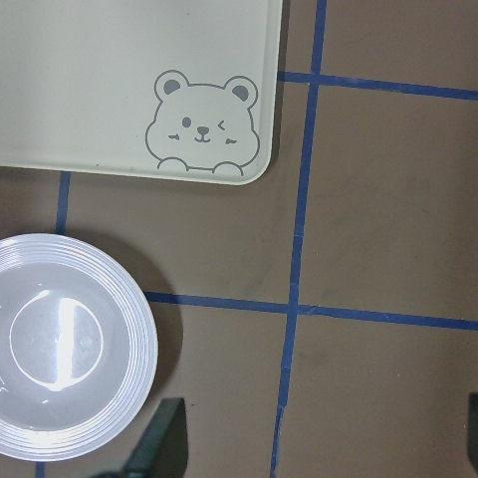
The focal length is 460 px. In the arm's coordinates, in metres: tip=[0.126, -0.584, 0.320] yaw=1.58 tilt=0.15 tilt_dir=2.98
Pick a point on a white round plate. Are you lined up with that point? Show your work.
White round plate: pixel (63, 338)
Going straight down, the gripper lands at: (295, 304)
Gap right in the picture ≈ -0.240 m
Gap up in the picture ≈ -0.029 m
Picture right, in the arm's axes = (cos(yaw), sin(yaw)) = (cos(1.58), sin(1.58)) = (-0.009, 1.000)
Picture up, in the arm's axes = (-sin(yaw), cos(yaw)) = (-1.000, -0.009)
Move = gap right · picture right + gap up · picture up = -0.240 · (-0.009, 1.000) + (-0.029) · (-1.000, -0.009) = (0.031, -0.240) m
Goal = tip + move = (0.126, -0.584) + (0.031, -0.240) = (0.157, -0.824) m
Length of the move = √(0.031² + (-0.240)²) = 0.242 m
Lined up (within 0.02 m)? 0.242 ≥ 0.02, so no
